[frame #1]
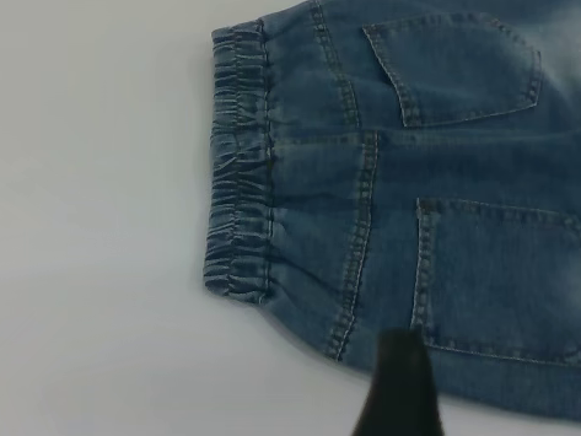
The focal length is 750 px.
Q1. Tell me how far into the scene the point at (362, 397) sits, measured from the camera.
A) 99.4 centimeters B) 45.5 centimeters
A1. B)

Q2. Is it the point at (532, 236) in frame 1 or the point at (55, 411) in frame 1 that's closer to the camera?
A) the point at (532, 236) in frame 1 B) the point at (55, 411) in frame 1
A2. B)

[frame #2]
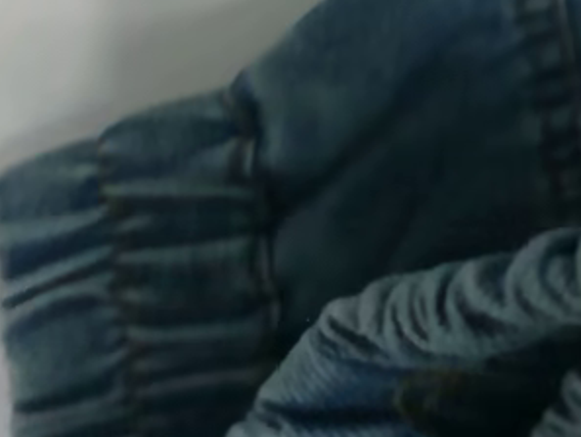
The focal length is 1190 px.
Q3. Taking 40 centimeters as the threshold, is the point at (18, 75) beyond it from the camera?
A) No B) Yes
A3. A)

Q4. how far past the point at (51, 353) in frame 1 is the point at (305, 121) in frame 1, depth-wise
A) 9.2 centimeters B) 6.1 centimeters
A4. A)

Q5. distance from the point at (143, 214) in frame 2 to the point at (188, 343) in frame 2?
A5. 2.1 centimeters.

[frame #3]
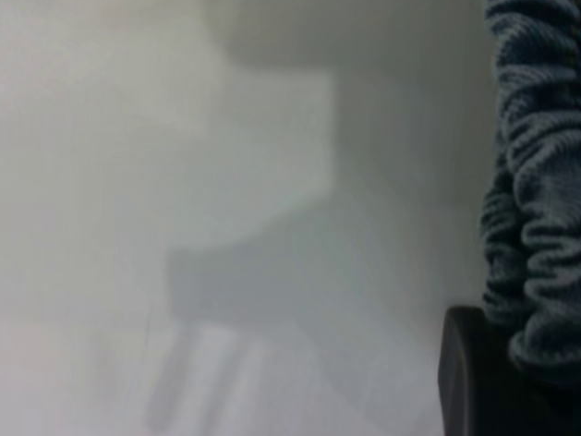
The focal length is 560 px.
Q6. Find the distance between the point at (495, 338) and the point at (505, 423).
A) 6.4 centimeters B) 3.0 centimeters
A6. B)

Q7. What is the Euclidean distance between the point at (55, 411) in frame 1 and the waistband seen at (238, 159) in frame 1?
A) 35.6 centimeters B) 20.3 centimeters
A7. B)

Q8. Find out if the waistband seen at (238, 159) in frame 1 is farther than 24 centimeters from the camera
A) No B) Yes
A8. B)

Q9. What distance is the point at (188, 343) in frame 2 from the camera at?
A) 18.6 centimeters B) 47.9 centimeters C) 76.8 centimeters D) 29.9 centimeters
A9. A)

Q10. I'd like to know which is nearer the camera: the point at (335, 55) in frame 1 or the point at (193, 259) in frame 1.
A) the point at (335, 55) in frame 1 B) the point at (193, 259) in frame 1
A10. B)

